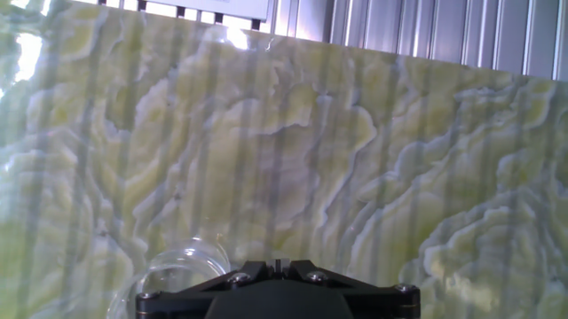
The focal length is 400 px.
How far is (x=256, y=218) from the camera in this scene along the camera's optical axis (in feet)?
1.427

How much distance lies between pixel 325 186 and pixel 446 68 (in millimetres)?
196

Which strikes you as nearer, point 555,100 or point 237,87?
point 237,87

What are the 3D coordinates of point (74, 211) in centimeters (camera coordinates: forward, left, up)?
(41.2, 21.6, -5.7)

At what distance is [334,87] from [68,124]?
0.925ft

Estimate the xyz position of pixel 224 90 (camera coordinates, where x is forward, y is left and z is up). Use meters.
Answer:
(0.433, 0.066, 0.070)

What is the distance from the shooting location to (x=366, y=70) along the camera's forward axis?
45.2 centimetres

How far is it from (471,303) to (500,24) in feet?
1.080

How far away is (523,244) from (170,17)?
47.4cm

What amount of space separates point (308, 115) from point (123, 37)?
8.30 inches

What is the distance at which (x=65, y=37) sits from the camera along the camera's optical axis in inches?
16.28

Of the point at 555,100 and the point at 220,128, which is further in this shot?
the point at 555,100

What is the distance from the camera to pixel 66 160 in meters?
0.412

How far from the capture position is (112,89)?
0.418 meters

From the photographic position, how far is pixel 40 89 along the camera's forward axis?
0.410 meters

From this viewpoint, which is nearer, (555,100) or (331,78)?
(331,78)

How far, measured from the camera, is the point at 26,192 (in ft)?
1.335

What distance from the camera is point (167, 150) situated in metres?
0.425

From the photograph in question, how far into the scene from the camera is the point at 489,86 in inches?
18.51

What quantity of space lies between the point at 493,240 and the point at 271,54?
0.333 m

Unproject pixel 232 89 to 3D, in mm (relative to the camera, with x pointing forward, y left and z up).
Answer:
(434, 59, 71)
